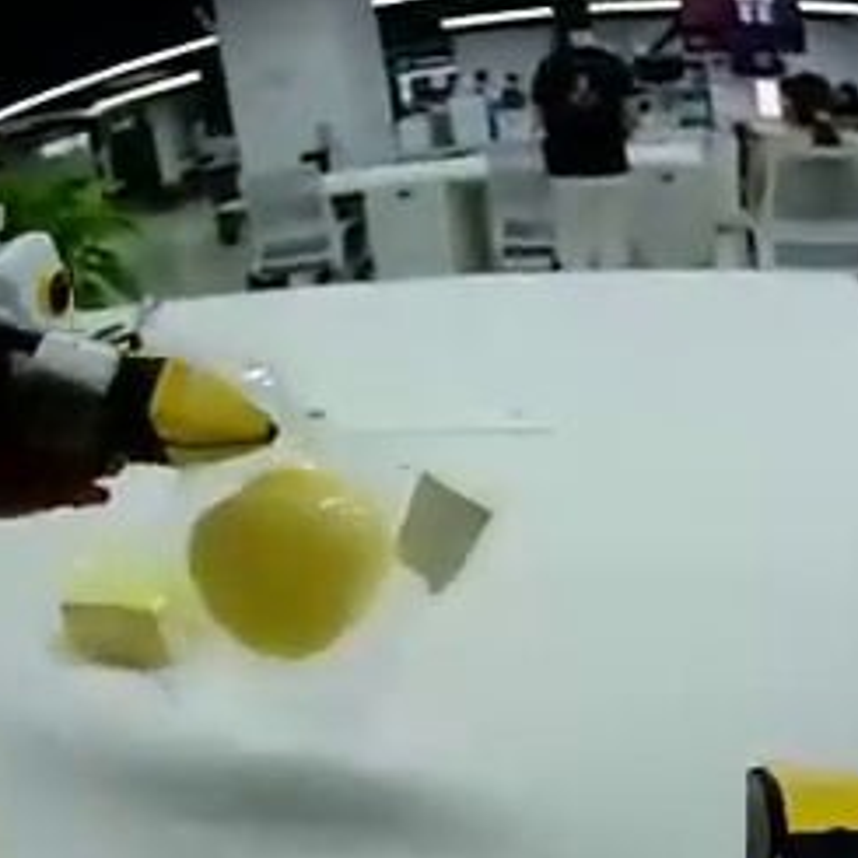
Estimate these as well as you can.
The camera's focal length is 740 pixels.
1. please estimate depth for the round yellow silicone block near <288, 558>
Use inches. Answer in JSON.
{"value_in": 11.0}
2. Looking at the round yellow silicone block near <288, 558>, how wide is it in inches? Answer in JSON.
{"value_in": 3.0}
